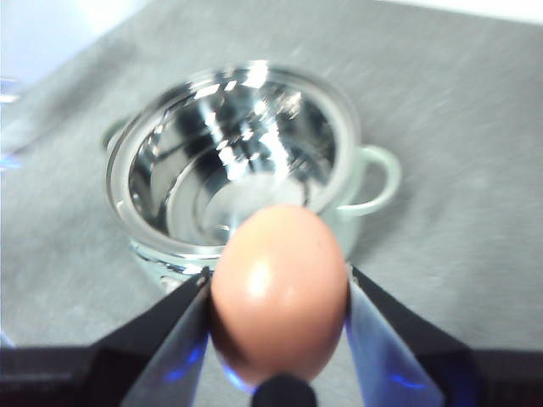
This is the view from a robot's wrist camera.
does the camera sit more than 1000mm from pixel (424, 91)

No

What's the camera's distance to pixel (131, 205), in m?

Around 0.346m

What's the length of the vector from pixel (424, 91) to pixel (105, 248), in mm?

Around 476mm

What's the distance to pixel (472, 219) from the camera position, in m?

Around 0.419m

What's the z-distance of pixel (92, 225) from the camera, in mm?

Around 500mm

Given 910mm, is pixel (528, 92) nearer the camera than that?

Yes

